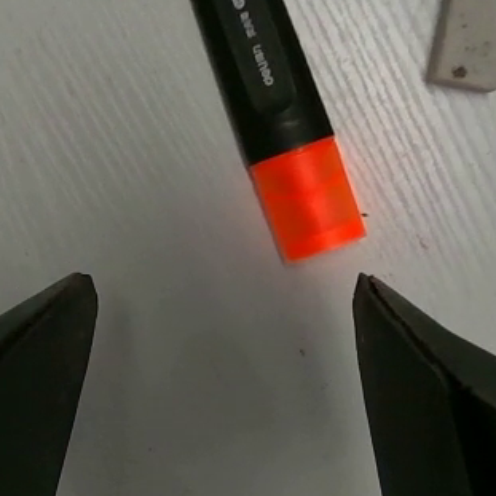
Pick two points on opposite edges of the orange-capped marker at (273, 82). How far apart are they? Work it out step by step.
Real size ~ 2.6 cm
Edge pixels: (226, 99), (309, 70)
Size in the image = sqrt((309 - 226)**2 + (99 - 70)**2) = 88 px
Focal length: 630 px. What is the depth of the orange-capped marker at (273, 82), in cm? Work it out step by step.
Depth = focal length * real size / size in the image = 630 * 2.6 / 88 = 18.6 cm
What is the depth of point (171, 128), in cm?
19.9
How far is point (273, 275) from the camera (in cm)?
20.3
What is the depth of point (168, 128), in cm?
19.9
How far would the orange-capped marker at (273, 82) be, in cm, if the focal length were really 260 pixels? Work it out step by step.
Depth = focal length * real size / size in the image = 260 * 2.6 / 88 = 7.7 cm
